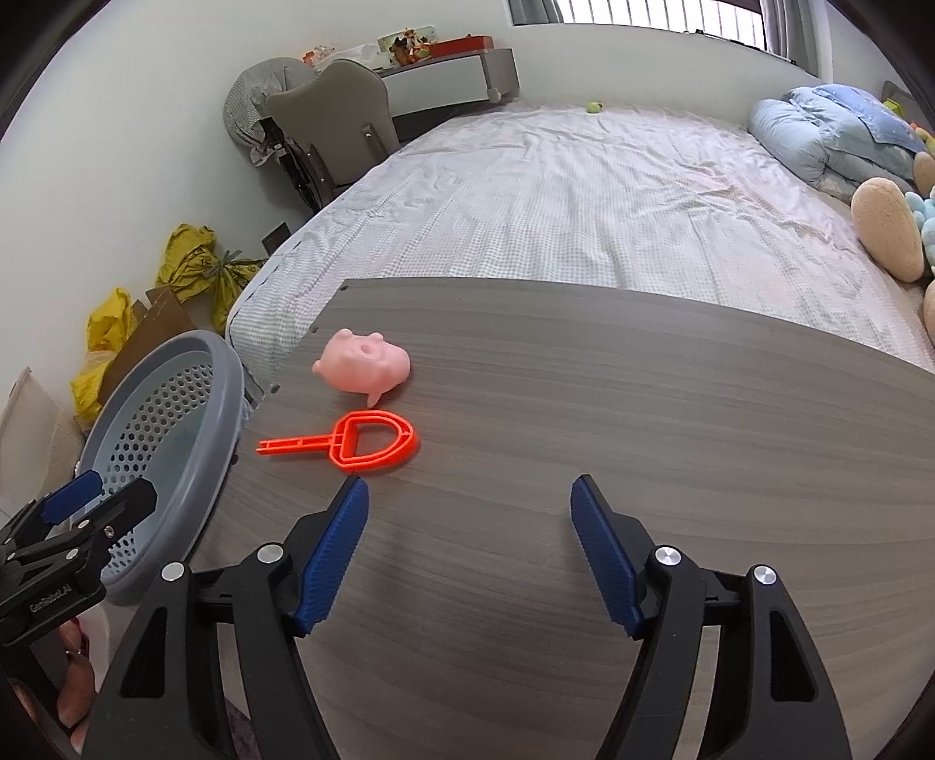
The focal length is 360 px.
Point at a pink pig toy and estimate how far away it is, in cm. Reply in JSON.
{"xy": [368, 365], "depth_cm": 18.0}
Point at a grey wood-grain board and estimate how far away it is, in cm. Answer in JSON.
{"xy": [754, 439], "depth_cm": 13.8}
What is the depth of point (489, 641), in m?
0.12
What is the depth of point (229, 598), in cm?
6.2
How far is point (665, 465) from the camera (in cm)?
14.5
